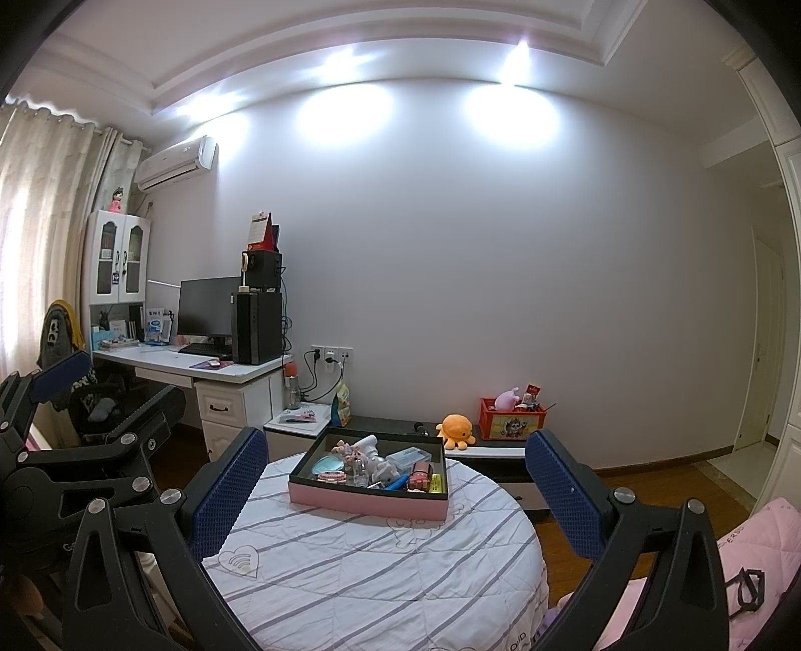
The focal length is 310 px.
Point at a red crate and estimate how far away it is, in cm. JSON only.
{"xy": [512, 426], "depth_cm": 143.1}
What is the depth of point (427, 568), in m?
0.346
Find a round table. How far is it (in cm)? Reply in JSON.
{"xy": [381, 571], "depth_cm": 33.9}
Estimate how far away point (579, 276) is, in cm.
150.1
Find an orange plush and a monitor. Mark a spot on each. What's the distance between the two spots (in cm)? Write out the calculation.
Orange plush: pixel (454, 429), depth: about 138.8 cm
Monitor: pixel (208, 306), depth: about 162.7 cm
Gap across the image: about 154.4 cm
Depth gap = 162.7 - 138.8 = 23.9 cm
Straight-line distance = sqrt(gap across the image^2 + depth gap^2) = sqrt(154.4^2 + 23.9^2) = 156.2 cm
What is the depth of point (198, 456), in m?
1.699
